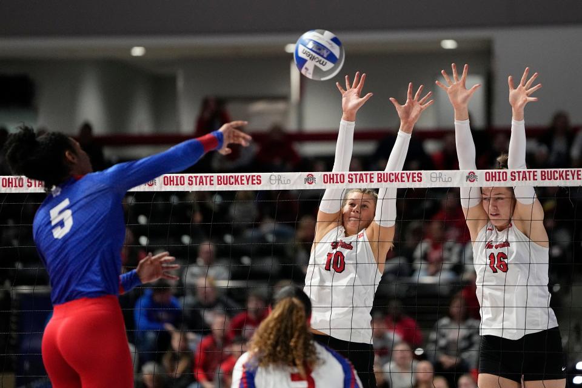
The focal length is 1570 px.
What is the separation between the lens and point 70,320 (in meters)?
7.29

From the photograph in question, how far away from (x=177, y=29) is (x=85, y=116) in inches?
222

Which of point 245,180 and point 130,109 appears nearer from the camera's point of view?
point 245,180

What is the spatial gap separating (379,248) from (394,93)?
66.1ft

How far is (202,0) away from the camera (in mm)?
25578

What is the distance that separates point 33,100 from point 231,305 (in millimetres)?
11734

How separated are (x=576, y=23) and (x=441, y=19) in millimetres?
2137

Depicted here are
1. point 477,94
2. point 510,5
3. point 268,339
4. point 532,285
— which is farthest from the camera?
point 477,94

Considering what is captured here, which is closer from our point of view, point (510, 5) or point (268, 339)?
point (268, 339)

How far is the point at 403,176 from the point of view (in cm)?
1077

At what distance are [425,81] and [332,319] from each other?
20132 millimetres

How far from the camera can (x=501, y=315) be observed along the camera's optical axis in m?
10.2

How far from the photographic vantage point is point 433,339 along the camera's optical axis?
18.1 meters

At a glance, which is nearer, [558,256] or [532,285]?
[532,285]

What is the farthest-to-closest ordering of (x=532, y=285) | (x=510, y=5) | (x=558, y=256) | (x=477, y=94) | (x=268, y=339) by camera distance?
(x=477, y=94)
(x=510, y=5)
(x=558, y=256)
(x=532, y=285)
(x=268, y=339)

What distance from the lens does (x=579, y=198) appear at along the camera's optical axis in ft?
71.9

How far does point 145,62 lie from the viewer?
33.3m

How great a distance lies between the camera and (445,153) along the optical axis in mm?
24016

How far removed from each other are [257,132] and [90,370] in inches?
854

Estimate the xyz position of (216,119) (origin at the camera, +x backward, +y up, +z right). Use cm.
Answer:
(-2619, 124, -124)

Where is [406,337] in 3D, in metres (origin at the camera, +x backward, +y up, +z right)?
(-18.06, -1.66, 1.33)

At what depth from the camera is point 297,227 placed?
22312 millimetres

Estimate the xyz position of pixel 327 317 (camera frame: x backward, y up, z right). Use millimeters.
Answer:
(-10391, -817, 243)
